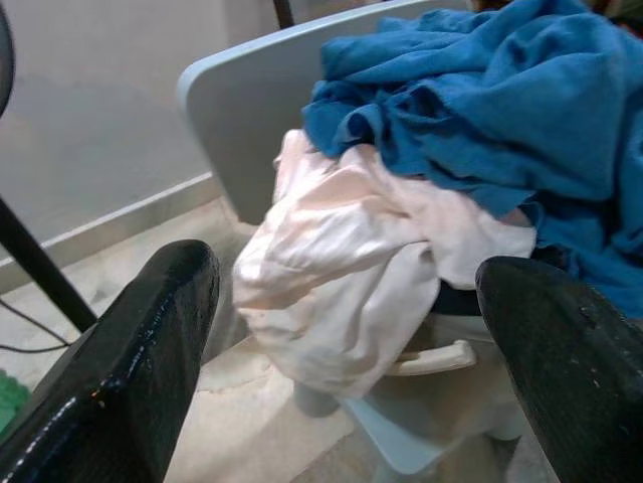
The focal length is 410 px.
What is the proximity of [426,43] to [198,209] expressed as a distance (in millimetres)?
1030

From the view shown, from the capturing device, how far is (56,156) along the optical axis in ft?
2.968

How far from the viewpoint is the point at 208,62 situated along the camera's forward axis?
36.8 cm

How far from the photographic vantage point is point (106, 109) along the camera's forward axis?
91.4cm

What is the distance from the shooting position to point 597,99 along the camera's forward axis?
0.175 meters

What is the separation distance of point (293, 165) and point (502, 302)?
216 millimetres

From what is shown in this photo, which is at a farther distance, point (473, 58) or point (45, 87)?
point (45, 87)

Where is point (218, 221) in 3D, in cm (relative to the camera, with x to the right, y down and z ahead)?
(-30.2, -5.3, 114.3)

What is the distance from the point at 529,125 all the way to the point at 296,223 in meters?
0.128

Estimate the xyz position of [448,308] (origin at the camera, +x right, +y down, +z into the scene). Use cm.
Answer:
(6.7, 3.7, 22.2)

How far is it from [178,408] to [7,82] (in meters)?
0.452

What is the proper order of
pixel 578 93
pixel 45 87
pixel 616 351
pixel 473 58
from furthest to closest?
pixel 45 87, pixel 473 58, pixel 578 93, pixel 616 351

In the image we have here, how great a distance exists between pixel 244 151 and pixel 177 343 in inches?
14.17

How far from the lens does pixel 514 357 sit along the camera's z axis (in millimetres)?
86

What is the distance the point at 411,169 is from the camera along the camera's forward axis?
0.224 meters

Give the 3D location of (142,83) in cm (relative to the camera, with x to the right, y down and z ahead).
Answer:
(-42.2, -36.1, 92.6)

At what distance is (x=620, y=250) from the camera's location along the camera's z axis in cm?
20.9

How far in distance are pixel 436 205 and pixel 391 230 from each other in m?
0.028

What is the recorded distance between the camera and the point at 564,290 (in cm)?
7.2

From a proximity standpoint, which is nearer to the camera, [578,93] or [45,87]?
[578,93]

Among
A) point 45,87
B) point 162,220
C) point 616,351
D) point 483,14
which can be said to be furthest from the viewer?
point 162,220

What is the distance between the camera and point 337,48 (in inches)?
10.42

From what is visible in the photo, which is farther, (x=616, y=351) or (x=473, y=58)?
(x=473, y=58)
